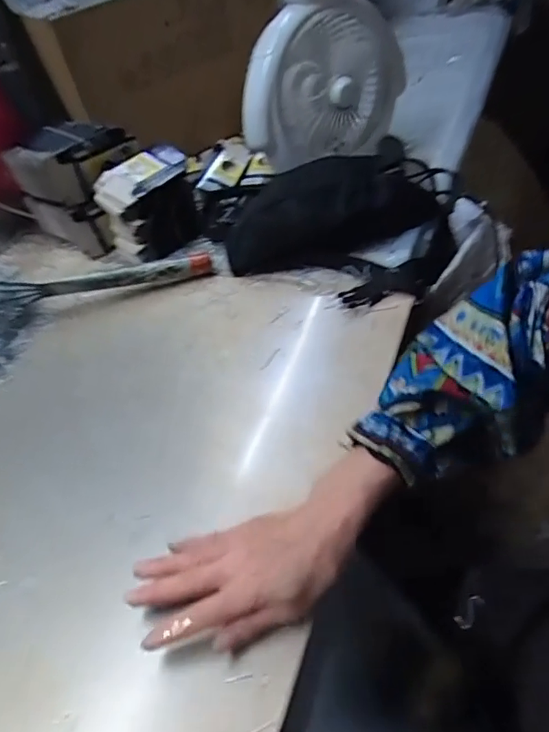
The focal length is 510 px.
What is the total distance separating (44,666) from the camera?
38.0 centimetres

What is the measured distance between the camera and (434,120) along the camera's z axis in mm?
915

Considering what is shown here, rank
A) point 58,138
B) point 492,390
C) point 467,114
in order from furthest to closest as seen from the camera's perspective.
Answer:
point 467,114 > point 58,138 > point 492,390

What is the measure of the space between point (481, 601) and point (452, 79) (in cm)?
93.9

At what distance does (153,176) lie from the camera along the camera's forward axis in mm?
659

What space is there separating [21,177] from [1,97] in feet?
0.35

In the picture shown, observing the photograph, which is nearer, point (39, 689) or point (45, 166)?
point (39, 689)

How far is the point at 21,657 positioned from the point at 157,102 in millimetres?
861

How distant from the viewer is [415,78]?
975 mm

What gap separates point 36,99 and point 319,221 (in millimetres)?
459

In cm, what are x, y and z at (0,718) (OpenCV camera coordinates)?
(-19.5, 25.1, 36.5)

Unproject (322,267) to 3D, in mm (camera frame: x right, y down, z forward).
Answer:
(60, -124, 640)

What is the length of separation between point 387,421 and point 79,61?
73.3cm

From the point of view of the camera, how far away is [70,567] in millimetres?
427

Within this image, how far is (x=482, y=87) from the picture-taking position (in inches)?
39.46

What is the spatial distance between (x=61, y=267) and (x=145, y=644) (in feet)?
1.85

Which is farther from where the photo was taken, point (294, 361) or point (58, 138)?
point (58, 138)

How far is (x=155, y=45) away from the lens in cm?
78.6

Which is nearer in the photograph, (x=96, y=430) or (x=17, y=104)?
(x=96, y=430)

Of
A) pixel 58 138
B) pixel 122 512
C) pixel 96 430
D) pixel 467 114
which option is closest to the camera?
pixel 122 512

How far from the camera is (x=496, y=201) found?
1.17 meters

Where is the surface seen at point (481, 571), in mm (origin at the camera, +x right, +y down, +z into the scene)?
(233, 230, 575)

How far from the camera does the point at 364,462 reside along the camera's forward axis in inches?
15.17
